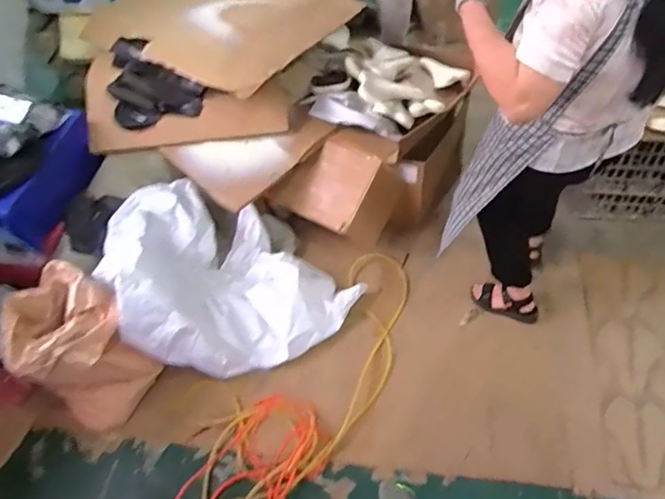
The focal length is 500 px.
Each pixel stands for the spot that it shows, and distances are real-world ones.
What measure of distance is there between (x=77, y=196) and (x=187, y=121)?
47.3cm

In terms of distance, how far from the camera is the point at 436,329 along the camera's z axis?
1780mm

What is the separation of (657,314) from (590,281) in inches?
9.55

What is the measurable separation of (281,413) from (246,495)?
0.770 ft

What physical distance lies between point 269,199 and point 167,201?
36.4 cm

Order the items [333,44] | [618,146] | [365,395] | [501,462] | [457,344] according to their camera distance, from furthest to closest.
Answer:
[333,44], [457,344], [365,395], [501,462], [618,146]

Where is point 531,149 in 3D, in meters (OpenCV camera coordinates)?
(0.452, -0.228, 1.108)

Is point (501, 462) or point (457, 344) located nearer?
point (501, 462)

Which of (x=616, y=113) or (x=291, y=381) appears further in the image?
(x=291, y=381)

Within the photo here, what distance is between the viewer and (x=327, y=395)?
62.28 inches

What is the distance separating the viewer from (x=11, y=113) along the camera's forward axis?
1866 millimetres

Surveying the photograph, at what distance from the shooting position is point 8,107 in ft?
6.08

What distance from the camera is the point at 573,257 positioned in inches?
72.96

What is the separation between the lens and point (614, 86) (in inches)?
35.79

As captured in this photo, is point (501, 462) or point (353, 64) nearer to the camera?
point (501, 462)

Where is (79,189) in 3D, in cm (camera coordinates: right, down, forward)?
(-91.1, -21.7, 190.6)

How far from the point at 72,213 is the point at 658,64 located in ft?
5.78

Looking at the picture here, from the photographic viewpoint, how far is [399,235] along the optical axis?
82.36 inches

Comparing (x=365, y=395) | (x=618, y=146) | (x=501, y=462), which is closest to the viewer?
(x=618, y=146)

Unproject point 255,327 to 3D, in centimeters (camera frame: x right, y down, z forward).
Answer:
(-25.6, 26.4, 172.6)

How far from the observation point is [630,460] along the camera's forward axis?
4.384 ft

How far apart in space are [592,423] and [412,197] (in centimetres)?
99.7

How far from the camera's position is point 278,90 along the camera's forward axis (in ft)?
6.26
